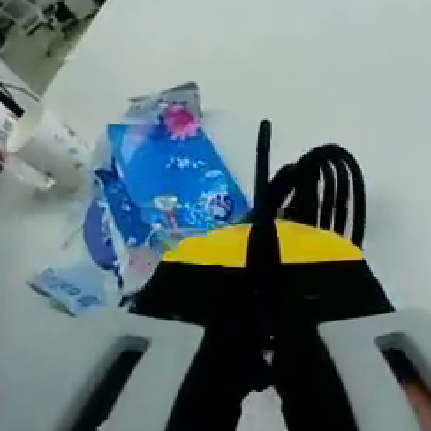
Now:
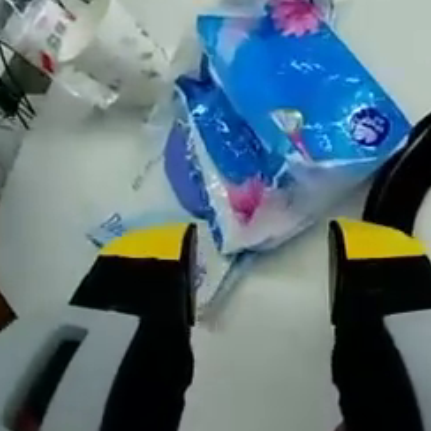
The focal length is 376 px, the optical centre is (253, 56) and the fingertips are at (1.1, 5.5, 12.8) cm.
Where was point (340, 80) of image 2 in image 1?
[206, 172]
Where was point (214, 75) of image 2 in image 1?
[119, 169]
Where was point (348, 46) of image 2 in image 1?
[214, 146]
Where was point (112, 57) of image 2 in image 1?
[46, 151]
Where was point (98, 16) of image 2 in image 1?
[34, 121]
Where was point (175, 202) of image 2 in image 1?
[91, 260]
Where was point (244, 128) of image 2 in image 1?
[137, 209]
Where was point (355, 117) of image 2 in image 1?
[213, 200]
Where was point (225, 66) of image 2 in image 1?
[125, 163]
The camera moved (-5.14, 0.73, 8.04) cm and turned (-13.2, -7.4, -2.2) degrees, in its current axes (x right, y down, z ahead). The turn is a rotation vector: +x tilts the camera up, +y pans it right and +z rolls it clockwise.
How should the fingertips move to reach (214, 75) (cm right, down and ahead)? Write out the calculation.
Match in image 1: (119, 169)
Lens distortion: too large to triangulate
Depth ≈ 20.8 cm
Right of the camera = (x - centre x) · depth / focal length = (214 - 253) · 20.8 / 376 = -2.2 cm
Down from the camera = (y - centre y) · depth / focal length = (75 - 56) · 20.8 / 376 = 1.1 cm
Offset = (right, down, depth) - fingertips = (-2.2, 1.1, 20.8) - (1.1, 5.5, 12.8) = (-3.3, -4.4, 8.0) cm
Between the fingers? no
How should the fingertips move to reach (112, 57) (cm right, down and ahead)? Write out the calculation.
Match in image 1: (46, 151)
Lens distortion: too large to triangulate
Depth ≈ 26.0 cm
Right of the camera ≈ -10.3 cm
Down from the camera ≈ 0.1 cm
Offset = (right, down, depth) - fingertips = (-10.3, 0.1, 26.0) - (1.1, 5.5, 12.8) = (-11.4, -5.4, 13.2) cm
Between the fingers? no
